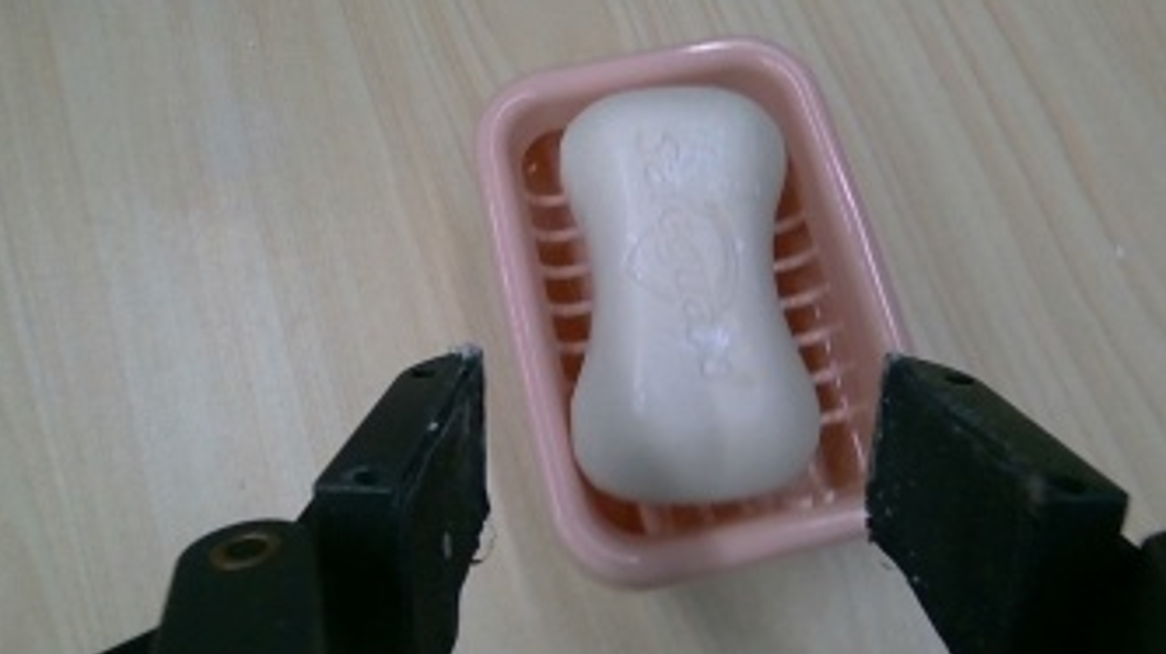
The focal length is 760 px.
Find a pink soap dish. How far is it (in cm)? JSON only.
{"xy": [646, 547], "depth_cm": 14.9}
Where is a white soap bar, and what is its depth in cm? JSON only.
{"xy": [695, 417], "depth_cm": 14.2}
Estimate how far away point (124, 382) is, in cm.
19.3
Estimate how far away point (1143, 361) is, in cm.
19.6
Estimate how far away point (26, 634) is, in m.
0.177
